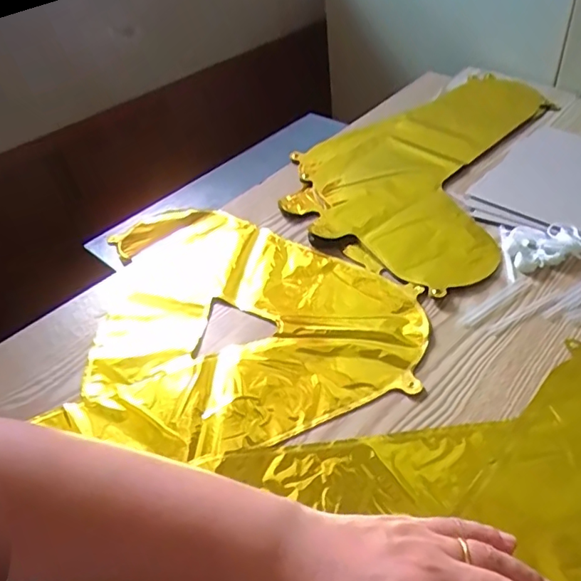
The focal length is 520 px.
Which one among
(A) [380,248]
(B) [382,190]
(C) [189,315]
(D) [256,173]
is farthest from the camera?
(D) [256,173]

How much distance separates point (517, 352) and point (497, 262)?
0.11 m

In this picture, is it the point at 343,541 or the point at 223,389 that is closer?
the point at 343,541

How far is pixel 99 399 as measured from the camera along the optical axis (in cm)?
41.4

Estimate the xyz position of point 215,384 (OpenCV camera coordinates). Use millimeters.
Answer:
(-60, 75, 412)

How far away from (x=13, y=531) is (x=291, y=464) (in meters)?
0.17

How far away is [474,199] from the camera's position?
1.901 feet

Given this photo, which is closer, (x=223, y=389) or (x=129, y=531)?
(x=129, y=531)

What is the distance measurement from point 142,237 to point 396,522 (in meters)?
0.44

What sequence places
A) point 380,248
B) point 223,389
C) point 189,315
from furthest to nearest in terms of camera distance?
point 380,248
point 189,315
point 223,389

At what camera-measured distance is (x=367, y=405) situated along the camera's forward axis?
0.39 meters

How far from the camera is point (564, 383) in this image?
15.14 inches

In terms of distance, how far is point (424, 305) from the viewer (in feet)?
1.51

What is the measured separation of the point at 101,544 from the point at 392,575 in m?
0.15

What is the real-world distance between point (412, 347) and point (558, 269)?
171mm

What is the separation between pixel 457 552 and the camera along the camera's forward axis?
0.894 feet

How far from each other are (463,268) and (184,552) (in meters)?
0.34

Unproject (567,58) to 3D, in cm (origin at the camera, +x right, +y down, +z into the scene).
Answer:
(39.1, -32.8, 73.0)

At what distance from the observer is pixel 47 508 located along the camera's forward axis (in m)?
0.27

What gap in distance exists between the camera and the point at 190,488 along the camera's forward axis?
0.928 feet

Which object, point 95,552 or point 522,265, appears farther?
point 522,265

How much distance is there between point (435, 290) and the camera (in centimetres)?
46.4

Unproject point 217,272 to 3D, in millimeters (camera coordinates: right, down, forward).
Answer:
(-77, -19, 546)
